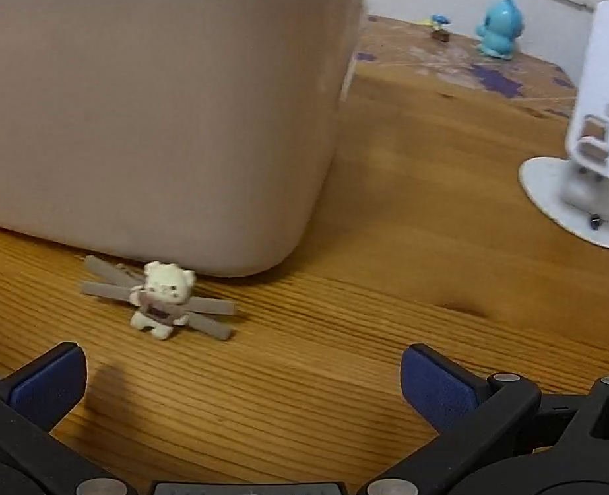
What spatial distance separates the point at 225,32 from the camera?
4.39 inches

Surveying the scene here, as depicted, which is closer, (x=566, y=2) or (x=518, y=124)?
(x=518, y=124)

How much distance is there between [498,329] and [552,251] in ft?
0.240

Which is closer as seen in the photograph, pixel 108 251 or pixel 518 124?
pixel 108 251

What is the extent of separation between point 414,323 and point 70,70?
14.8 cm

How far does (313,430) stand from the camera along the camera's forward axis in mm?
146

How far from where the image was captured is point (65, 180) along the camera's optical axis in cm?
15.1

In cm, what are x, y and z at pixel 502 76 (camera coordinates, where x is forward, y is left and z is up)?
(43.2, -19.5, 16.2)

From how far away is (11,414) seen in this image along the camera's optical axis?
0.069 m

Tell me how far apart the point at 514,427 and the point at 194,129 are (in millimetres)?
107

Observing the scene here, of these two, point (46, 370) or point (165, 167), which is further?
point (165, 167)

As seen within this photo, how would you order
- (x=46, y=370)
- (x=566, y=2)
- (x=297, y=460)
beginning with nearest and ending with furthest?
(x=46, y=370)
(x=297, y=460)
(x=566, y=2)

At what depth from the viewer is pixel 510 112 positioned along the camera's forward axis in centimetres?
36.4

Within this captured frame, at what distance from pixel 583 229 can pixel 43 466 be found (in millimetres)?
276

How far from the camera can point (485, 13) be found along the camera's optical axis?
0.468 meters

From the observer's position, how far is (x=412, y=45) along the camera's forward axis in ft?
1.518

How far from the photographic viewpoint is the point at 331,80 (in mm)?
148

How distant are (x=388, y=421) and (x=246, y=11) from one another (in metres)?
0.127

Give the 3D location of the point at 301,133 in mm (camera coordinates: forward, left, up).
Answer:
(145, 1, 34)

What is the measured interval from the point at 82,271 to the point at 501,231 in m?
0.197

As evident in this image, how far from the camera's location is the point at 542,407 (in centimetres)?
8.7

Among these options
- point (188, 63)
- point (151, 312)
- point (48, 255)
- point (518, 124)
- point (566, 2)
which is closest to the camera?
point (188, 63)

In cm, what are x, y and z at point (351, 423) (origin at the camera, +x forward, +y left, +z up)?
(14.9, -1.6, -5.5)
